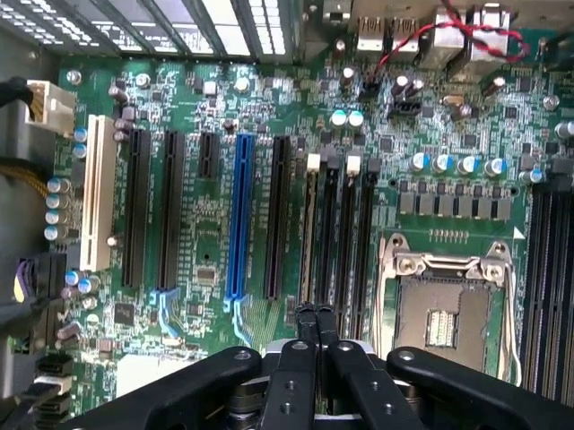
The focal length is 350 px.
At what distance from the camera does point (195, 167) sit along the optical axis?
0.20m

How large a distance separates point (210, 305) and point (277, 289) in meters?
0.04

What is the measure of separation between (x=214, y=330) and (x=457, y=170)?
165 millimetres

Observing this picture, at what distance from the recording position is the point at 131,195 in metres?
0.20

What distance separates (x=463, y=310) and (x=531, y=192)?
0.08 meters

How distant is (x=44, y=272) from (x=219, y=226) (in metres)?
0.10

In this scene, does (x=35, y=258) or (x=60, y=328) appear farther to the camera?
(x=60, y=328)

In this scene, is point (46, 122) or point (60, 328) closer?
point (46, 122)

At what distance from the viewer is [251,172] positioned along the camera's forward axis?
7.74 inches

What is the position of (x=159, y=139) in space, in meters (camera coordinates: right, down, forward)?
(-0.074, -0.046, 0.205)

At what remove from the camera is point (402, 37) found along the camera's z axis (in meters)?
0.18

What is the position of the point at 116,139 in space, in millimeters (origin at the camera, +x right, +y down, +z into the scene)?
(-94, -44, 194)

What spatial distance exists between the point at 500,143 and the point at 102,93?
0.753 ft

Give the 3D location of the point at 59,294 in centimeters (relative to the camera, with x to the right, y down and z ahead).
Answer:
(-13.1, 4.4, 20.2)

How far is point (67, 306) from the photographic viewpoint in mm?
209

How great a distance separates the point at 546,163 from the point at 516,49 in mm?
64

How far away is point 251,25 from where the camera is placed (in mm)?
159

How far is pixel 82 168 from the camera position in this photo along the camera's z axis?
0.663 ft

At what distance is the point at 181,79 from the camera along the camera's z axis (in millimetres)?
204

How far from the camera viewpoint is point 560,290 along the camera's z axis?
0.19 metres
